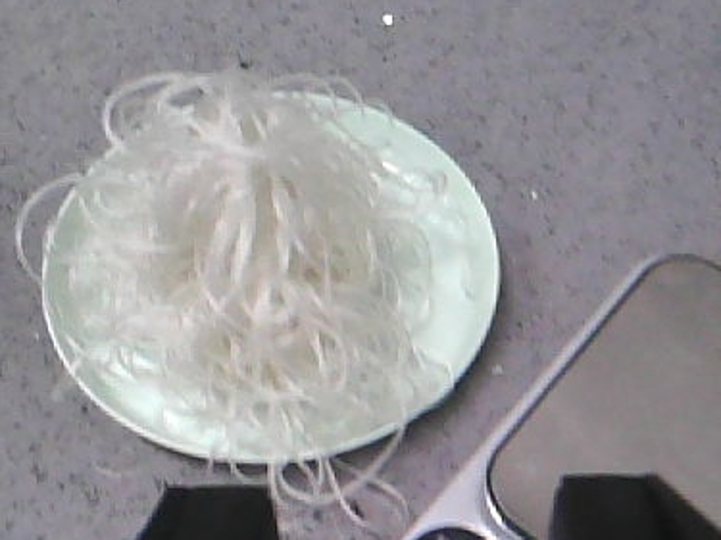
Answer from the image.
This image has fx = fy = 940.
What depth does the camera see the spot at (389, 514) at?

35 centimeters.

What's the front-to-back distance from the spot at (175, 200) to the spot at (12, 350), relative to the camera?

5 centimeters.

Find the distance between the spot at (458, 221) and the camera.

41 centimeters.

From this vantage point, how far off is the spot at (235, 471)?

36 centimeters.

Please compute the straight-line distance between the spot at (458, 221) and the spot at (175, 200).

13 centimeters.

